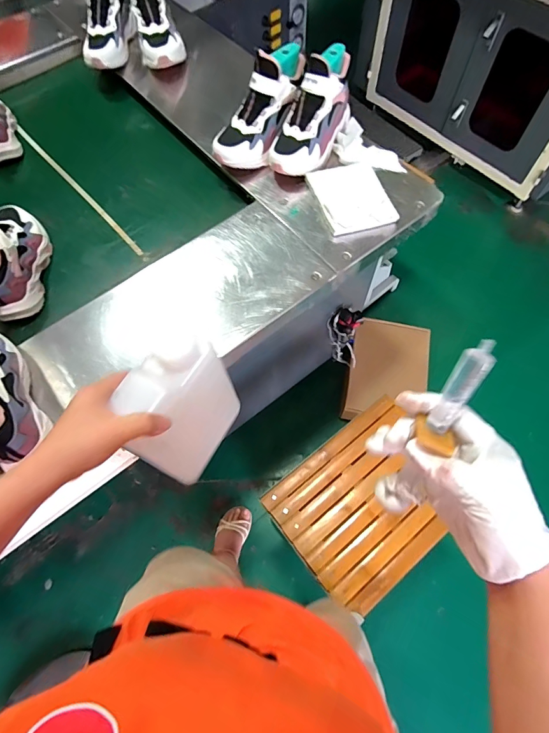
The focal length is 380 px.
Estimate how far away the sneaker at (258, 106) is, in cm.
75.0
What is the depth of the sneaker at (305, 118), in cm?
75.3
